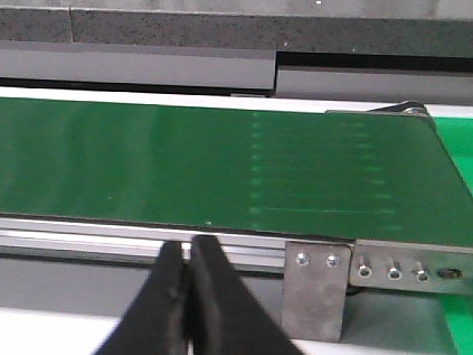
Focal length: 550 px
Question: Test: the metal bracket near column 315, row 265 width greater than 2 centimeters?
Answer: Yes

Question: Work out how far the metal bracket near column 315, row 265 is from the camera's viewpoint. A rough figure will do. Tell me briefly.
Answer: About 30 centimeters.

